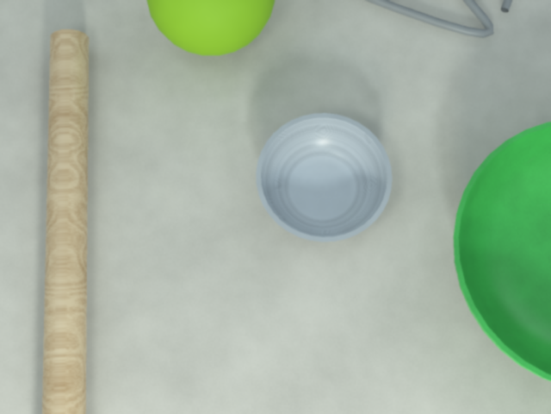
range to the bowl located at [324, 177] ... 597 millimetres
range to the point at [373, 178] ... 588 millimetres
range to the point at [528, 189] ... 589 millimetres
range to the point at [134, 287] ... 579 millimetres
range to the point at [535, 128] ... 565 millimetres
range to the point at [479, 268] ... 570 millimetres
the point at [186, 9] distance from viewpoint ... 565 millimetres
